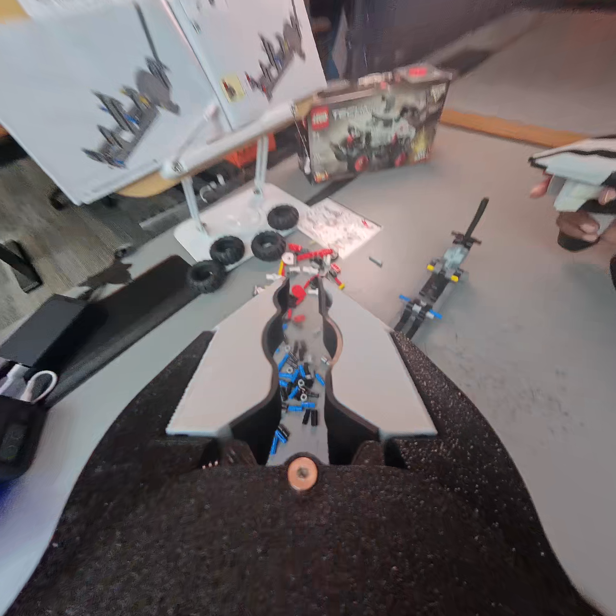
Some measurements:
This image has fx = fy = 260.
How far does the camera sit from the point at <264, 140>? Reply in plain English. Relative to the camera, the point at <264, 140> sits at a depth of 40.6 cm.
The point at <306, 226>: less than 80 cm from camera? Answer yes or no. yes
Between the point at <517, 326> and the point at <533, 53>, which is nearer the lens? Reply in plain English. Of the point at <533, 53> and the point at <517, 326>, nearest the camera position is the point at <517, 326>.
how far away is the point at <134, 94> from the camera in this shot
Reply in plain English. Measured from the camera, the point at <134, 94> is 26.2 cm away.
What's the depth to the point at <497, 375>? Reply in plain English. Relative to the camera, the point at <497, 375> sits at a depth of 29.5 cm.
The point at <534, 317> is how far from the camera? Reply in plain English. The camera sees the point at <534, 317> at a depth of 33.2 cm.
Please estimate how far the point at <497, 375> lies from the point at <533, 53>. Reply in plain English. The segment joining the point at <497, 375> and the point at <533, 53> has a length of 113.0 cm.
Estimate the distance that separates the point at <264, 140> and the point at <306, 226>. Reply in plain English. The point at <306, 226> lies at a distance from the point at <264, 140> of about 14.6 cm.
